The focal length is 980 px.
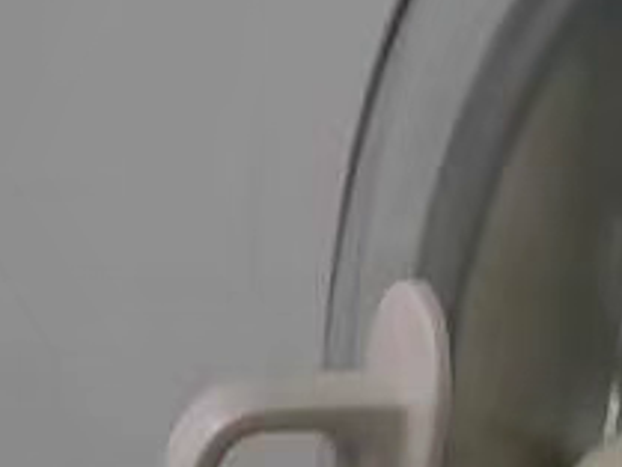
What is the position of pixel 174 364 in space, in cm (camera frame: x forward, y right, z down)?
(50.5, -7.2, 6.8)

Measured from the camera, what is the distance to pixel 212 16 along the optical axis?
50.9 cm

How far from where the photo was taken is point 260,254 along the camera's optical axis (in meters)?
0.52

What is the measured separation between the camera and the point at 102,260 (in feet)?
1.63

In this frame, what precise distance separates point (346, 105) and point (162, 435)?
19.5 cm

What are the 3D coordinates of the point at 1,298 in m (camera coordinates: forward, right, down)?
(0.487, -0.160, 0.033)

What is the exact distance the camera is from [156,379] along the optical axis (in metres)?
0.50

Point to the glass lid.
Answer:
[569,117]

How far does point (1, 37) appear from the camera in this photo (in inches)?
19.12

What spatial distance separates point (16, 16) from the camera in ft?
1.60

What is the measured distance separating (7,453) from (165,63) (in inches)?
8.55

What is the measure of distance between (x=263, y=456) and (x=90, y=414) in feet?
0.32

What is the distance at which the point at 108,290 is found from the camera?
0.50m

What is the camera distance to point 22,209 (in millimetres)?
489
